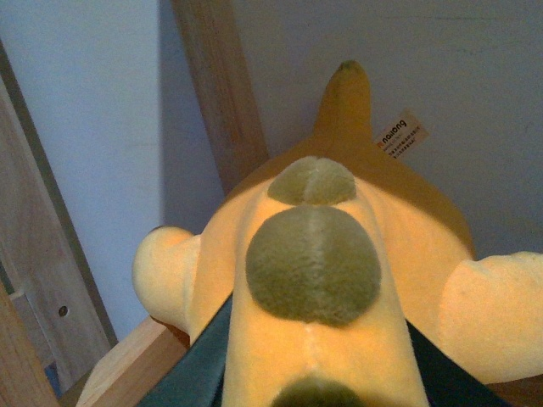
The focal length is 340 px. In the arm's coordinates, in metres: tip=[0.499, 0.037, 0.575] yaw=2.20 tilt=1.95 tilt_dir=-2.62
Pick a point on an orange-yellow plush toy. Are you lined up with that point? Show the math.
Orange-yellow plush toy: at (339, 280)
Where the gripper would land if it went straight down: (297, 282)
Offset right in the picture ≈ 0.008 m
Offset up in the picture ≈ -0.037 m
Picture right, in the arm's axes = (cos(yaw), sin(yaw)) = (cos(2.20), sin(2.20)) = (-0.589, 0.808)
Picture up, in the arm's axes = (-sin(yaw), cos(yaw)) = (-0.808, -0.589)
Move = offset right × picture right + offset up × picture up = 0.008 × (-0.589, 0.808) + (-0.037) × (-0.808, -0.589) = (0.025, 0.028) m
Target = tip + move = (0.499, 0.037) + (0.025, 0.028) = (0.524, 0.065) m
Length of the move = √(0.025² + 0.028²) = 0.038 m
Lined up (within 0.02 m)? 0.038 ≥ 0.02, so no
